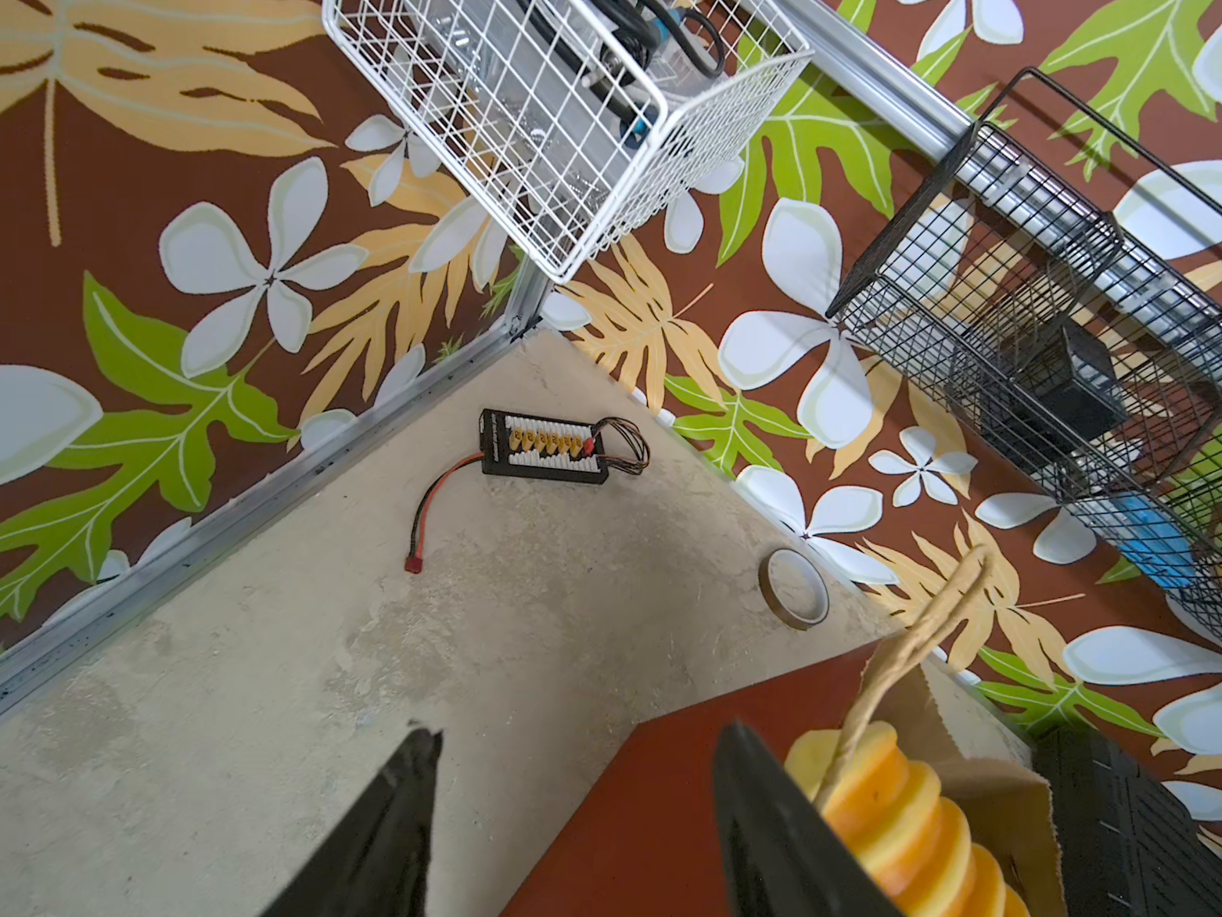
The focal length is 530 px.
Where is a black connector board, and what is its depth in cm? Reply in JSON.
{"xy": [533, 446], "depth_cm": 55.5}
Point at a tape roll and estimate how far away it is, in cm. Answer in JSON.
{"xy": [783, 563], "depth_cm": 63.0}
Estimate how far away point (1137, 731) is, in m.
0.61
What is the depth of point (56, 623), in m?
0.37
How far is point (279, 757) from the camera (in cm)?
34.9
